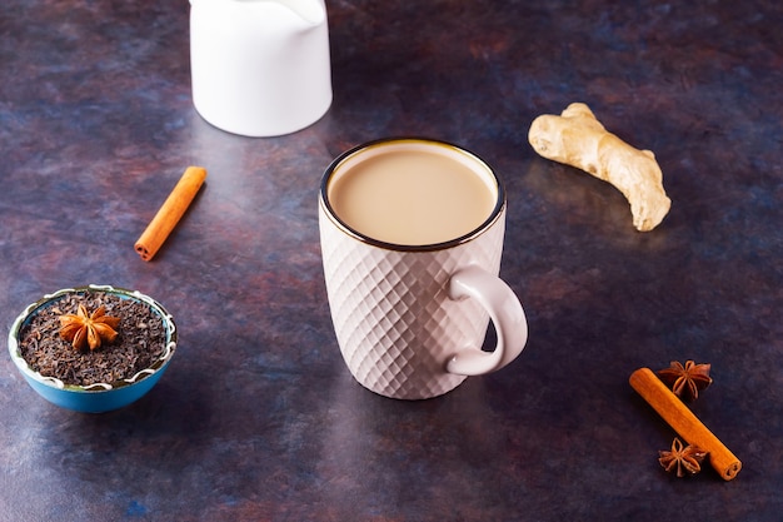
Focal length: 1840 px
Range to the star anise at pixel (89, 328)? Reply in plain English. The camera is 860 mm from the star anise at pixel (89, 328).
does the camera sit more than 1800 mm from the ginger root No
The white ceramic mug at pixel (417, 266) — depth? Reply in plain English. The camera is 820 mm from the white ceramic mug at pixel (417, 266).
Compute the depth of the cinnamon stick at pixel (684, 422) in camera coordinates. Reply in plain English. It's roughly 877 mm from the lens.
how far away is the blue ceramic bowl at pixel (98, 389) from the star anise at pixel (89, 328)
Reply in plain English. I get 31 mm.
